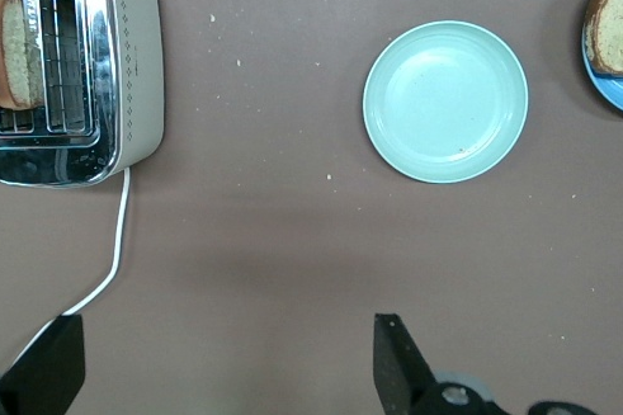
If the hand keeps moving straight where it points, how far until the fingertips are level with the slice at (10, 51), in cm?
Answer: 27.5 cm
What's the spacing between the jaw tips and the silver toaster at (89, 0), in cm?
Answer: 37.5 cm
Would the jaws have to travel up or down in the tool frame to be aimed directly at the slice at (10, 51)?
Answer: Up
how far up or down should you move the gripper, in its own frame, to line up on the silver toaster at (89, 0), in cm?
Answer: Up: 16.4 cm
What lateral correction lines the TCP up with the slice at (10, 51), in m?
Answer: Left: 0.210 m
